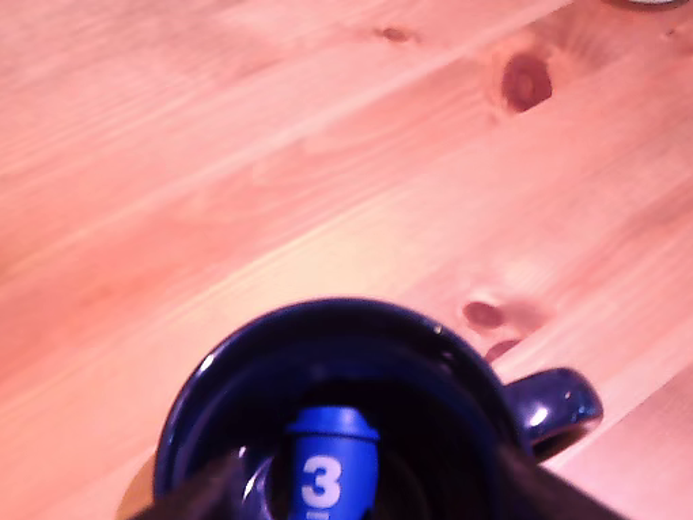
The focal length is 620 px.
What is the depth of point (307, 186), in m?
0.277
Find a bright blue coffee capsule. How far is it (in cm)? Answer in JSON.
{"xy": [334, 458], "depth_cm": 18.3}
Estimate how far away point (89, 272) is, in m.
0.251
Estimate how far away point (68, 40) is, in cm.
30.9
